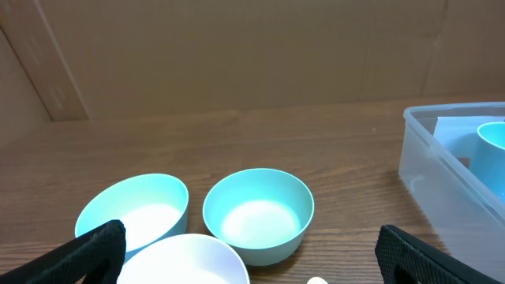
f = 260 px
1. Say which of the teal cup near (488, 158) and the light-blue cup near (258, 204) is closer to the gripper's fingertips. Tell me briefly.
That's the light-blue cup.
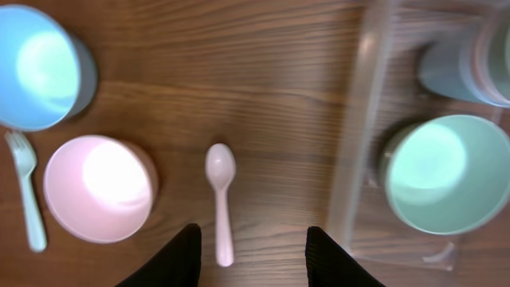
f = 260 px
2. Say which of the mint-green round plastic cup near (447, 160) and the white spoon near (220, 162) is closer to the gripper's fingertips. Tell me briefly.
That's the white spoon.
